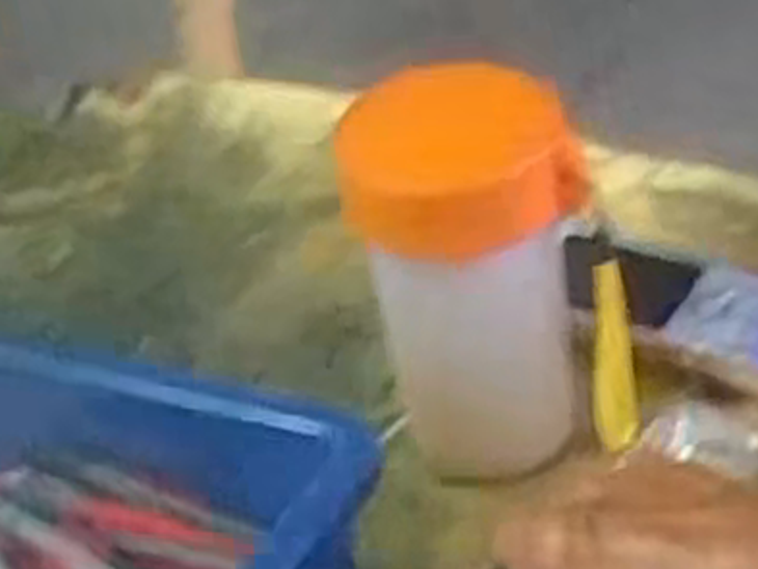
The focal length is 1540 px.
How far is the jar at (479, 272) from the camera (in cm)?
51.2
